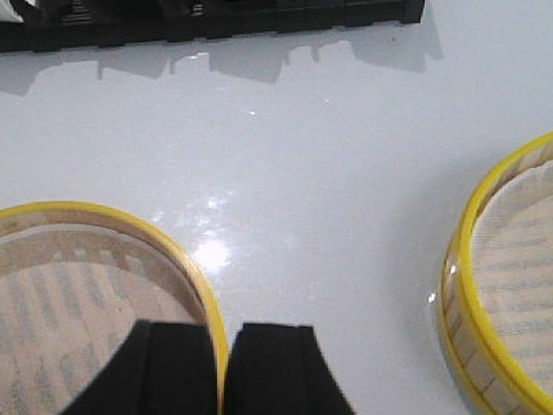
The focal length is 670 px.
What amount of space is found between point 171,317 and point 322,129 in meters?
0.202

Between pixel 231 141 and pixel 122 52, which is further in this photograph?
pixel 122 52

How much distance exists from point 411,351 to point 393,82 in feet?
0.751

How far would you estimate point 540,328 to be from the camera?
409 mm

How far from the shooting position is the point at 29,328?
0.419m

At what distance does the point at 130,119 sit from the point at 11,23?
0.138m

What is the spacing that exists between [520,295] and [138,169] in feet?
0.932

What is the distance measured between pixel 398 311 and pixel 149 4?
0.333 metres

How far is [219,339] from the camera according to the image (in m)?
0.378

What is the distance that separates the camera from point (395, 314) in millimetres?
449

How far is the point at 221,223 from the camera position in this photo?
48.9 centimetres

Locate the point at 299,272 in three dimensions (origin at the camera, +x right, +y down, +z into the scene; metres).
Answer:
(0.016, 0.045, 0.467)

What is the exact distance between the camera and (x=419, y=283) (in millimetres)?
460

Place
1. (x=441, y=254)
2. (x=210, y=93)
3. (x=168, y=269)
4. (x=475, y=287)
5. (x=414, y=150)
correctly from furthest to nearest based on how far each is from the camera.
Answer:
1. (x=210, y=93)
2. (x=414, y=150)
3. (x=441, y=254)
4. (x=168, y=269)
5. (x=475, y=287)

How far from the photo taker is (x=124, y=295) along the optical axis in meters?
0.429

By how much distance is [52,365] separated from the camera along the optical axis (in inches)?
16.03

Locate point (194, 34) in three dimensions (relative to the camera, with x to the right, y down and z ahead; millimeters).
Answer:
(-71, -150, 582)

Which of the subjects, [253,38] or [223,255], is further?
[253,38]

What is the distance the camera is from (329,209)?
494mm

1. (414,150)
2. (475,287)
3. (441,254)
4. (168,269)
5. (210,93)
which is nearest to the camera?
(475,287)

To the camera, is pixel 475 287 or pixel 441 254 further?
pixel 441 254

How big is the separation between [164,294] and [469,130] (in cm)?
26.7

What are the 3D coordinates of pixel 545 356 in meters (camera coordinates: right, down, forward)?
(0.154, 0.086, 0.399)
